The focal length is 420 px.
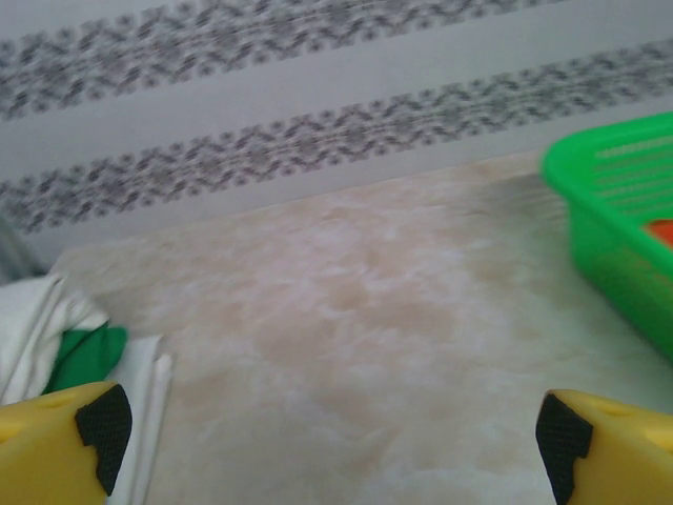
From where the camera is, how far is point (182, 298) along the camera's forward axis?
1.376 ft

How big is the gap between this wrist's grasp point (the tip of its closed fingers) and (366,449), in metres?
0.197

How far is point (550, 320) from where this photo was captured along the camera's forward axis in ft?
1.053

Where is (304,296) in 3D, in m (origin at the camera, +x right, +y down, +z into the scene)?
(-0.024, 0.038, 0.392)

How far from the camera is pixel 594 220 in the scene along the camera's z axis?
27.3 centimetres

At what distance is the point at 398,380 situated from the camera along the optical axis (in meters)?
0.303

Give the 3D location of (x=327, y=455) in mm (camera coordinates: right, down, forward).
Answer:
(-1, 129, 268)

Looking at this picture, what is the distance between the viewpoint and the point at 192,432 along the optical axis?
297mm

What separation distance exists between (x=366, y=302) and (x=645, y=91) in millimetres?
463

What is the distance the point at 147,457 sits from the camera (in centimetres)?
28.0

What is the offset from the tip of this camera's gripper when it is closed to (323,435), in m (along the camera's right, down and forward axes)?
(-0.005, 0.087, 0.186)

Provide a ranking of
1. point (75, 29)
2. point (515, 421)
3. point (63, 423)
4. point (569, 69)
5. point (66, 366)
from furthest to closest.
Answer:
point (569, 69) > point (75, 29) > point (66, 366) > point (515, 421) > point (63, 423)

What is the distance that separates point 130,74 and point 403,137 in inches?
12.31

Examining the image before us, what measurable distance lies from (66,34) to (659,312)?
55.1 centimetres

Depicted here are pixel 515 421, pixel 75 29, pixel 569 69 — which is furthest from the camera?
pixel 569 69

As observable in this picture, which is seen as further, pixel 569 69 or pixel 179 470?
pixel 569 69

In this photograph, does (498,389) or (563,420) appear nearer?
(563,420)

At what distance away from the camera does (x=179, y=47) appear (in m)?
0.421

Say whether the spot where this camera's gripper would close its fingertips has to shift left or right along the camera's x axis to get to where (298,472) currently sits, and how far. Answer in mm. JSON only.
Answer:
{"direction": "left", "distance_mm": 21}

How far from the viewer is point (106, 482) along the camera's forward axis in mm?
88

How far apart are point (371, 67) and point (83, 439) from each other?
1.510 ft

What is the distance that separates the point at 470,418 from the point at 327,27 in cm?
39.1

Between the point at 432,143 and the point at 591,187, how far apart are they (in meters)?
0.206

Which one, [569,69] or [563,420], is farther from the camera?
[569,69]

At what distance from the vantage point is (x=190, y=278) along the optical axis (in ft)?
1.460

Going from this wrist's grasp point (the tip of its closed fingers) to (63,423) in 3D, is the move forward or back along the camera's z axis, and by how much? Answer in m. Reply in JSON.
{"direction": "back", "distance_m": 0.020}

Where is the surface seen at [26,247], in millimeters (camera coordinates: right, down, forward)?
(-387, -11, 524)
